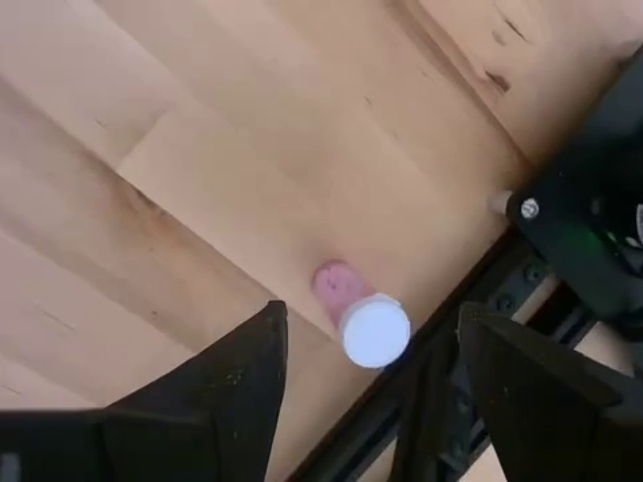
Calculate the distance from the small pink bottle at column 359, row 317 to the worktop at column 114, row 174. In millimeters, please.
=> Approx. 117 mm.
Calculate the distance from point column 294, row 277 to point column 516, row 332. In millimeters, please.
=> Approx. 139 mm.
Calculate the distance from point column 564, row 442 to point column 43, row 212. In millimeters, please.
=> Approx. 195 mm.
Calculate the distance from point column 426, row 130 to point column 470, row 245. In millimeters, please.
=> Approx. 68 mm.
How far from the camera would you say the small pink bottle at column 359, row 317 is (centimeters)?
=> Approx. 15 cm.
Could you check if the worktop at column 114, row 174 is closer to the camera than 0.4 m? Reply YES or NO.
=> YES.
